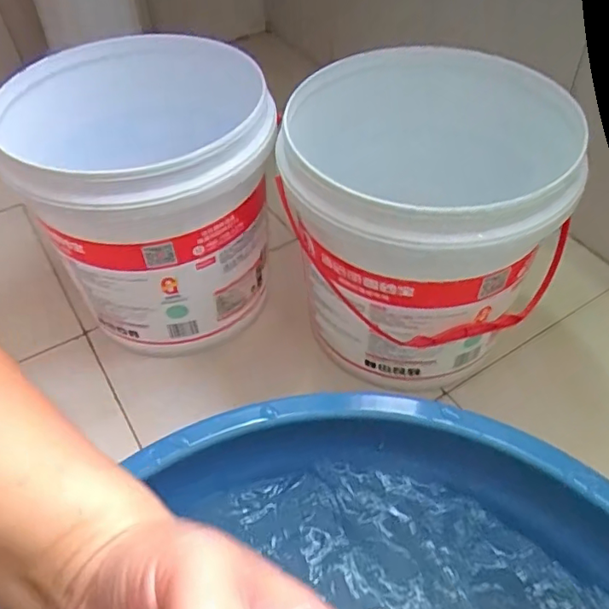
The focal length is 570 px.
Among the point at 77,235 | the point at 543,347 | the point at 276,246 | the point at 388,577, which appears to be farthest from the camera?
the point at 276,246

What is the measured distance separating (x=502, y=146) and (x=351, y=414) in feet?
1.26

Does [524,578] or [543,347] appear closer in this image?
[524,578]

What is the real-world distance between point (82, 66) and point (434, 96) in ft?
1.27

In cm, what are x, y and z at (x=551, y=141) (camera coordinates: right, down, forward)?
(27.2, -18.0, 62.4)

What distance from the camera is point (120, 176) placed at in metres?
0.46

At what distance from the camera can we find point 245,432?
419mm

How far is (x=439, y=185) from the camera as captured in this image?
2.148 ft

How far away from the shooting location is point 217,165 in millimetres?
492

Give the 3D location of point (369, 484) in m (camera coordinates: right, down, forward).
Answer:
(0.050, 0.137, 0.432)

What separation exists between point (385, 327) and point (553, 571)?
23.7 cm

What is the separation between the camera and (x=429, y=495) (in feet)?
1.39

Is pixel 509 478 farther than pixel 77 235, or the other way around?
pixel 77 235

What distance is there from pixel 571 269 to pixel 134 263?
1.744ft

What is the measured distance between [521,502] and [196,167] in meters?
0.37

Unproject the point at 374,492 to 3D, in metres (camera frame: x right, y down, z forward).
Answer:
(0.053, 0.142, 0.428)

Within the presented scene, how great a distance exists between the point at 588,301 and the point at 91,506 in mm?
650

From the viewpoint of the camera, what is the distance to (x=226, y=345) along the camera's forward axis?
67.6 cm

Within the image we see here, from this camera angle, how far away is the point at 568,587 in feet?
1.28

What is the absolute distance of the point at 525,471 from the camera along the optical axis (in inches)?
16.53

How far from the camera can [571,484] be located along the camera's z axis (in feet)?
1.25

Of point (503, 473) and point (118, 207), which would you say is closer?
point (503, 473)

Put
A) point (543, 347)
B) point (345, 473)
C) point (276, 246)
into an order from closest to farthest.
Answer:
point (345, 473), point (543, 347), point (276, 246)
